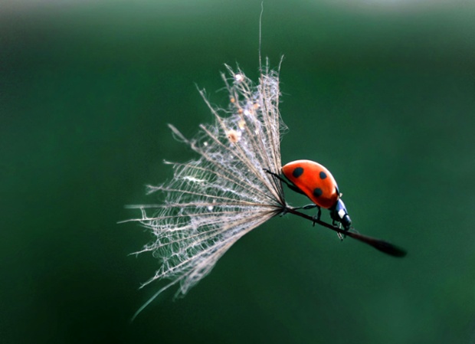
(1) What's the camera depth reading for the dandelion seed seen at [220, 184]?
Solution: 5.4 cm
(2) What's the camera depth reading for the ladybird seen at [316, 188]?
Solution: 5.4 cm
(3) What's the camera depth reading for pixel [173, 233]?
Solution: 5.4 cm
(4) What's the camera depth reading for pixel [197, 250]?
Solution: 5.3 cm
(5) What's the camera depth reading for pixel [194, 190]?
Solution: 5.4 cm
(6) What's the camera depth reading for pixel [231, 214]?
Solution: 5.3 cm
